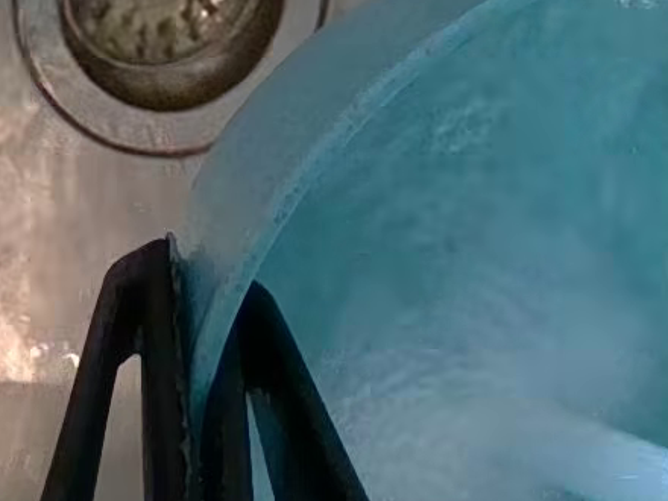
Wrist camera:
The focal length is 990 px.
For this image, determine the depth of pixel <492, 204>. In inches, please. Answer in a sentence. In this image, the depth of pixel <492, 204> is roughly 6.7 inches.
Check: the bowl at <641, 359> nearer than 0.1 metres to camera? No
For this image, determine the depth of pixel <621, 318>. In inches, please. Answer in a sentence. The depth of pixel <621, 318> is 7.0 inches.
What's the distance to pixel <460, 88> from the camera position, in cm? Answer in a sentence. Looking through the camera, pixel <460, 88> is about 15.7 centimetres away.
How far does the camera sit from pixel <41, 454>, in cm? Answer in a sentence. Measured from the camera, pixel <41, 454> is 37.8 centimetres away.
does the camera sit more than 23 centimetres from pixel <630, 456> No
